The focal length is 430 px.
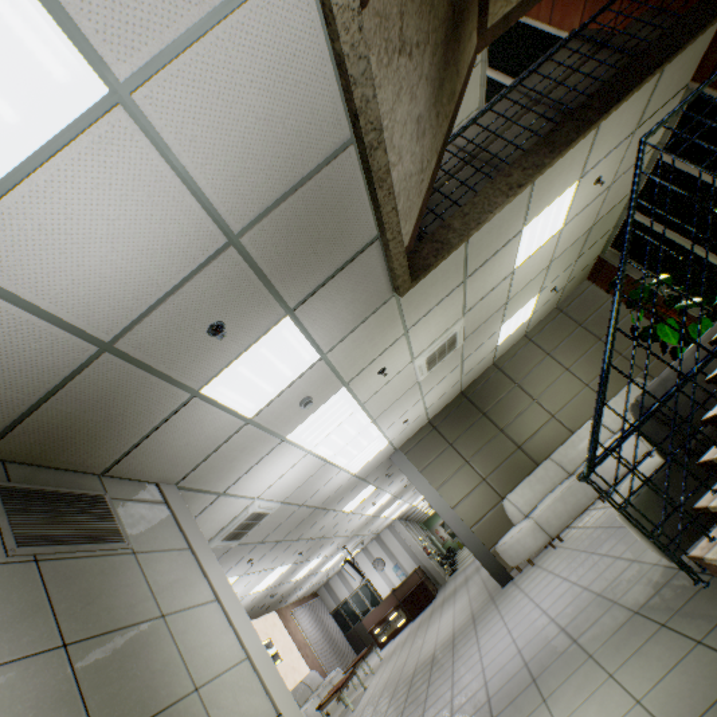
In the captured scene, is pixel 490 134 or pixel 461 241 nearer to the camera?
pixel 461 241

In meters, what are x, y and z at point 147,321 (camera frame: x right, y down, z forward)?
(-1.31, -0.23, 2.56)

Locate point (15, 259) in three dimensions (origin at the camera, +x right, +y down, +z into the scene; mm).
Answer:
(-1543, -444, 1818)

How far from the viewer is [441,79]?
4128 mm

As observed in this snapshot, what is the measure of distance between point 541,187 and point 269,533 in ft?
22.9

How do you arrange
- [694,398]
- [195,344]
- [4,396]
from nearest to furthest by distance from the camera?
[4,396]
[195,344]
[694,398]

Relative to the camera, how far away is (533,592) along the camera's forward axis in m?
6.52

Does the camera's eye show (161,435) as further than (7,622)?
Yes

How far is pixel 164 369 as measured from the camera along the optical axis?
2.96 meters

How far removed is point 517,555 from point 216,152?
27.8 feet

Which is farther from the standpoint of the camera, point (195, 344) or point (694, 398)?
point (694, 398)

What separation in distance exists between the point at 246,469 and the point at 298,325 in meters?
2.28

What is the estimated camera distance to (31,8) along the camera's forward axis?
52.4 inches

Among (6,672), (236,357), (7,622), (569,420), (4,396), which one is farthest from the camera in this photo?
(569,420)

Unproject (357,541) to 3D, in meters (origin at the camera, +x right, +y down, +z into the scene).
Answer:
(-0.09, 7.11, 16.92)

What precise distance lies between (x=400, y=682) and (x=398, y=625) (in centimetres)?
861

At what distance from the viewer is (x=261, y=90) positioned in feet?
6.72

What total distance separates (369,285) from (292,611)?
16.3 metres

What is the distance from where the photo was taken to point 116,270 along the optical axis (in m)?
2.19

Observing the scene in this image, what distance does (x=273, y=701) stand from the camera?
320cm

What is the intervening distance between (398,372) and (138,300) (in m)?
4.36

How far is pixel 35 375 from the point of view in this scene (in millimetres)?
2292

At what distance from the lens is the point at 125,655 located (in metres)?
2.37
